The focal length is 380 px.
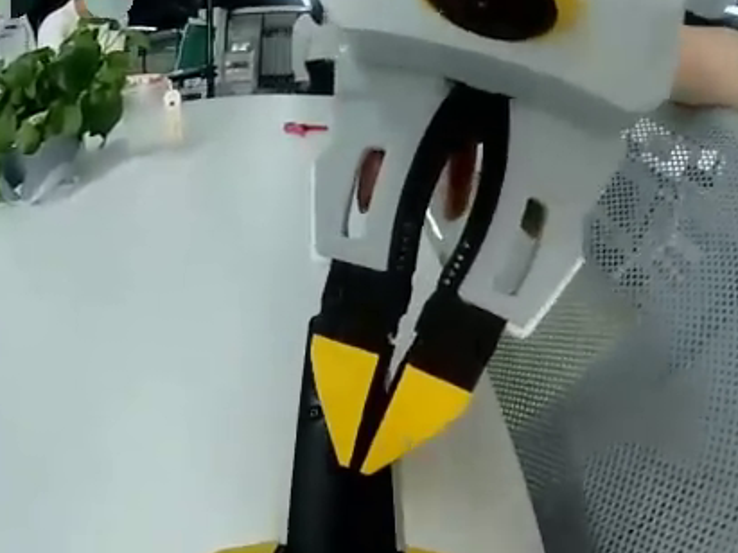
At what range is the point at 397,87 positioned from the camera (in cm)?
9.9

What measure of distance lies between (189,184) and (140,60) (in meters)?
2.501

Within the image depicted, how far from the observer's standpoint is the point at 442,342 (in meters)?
0.106

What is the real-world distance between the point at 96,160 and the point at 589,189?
2.369 feet

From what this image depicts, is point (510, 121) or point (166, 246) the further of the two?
point (166, 246)

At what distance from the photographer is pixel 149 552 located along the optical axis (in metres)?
0.095

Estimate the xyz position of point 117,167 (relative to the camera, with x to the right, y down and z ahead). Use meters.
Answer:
(-0.379, -0.191, 0.481)

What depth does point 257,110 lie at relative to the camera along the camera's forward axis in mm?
933

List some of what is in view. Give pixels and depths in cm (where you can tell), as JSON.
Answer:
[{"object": "green leafy plant", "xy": [45, 99]}, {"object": "big white table", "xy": [56, 421], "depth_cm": 13.3}, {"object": "long black remote control", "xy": [340, 491], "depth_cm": 11.7}]

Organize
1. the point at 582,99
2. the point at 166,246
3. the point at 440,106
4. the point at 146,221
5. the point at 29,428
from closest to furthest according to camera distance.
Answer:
1. the point at 582,99
2. the point at 440,106
3. the point at 29,428
4. the point at 166,246
5. the point at 146,221

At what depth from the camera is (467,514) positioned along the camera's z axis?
129 millimetres

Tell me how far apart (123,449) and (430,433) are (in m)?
0.134

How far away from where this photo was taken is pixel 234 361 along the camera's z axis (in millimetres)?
185

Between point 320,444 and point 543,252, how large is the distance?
10.4cm

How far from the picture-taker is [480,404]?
0.595 ft

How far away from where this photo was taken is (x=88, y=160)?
54.0cm

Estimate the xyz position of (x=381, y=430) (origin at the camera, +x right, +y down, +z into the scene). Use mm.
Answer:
(4, 48, 112)

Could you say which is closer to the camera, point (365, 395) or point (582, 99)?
point (582, 99)
